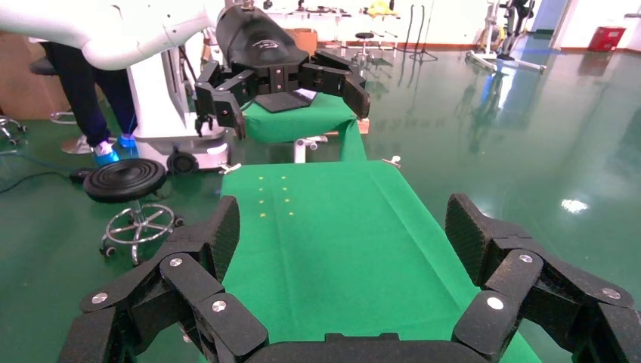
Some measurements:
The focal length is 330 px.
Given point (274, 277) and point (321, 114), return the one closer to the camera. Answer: point (274, 277)
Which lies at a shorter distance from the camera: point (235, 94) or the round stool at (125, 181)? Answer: point (235, 94)
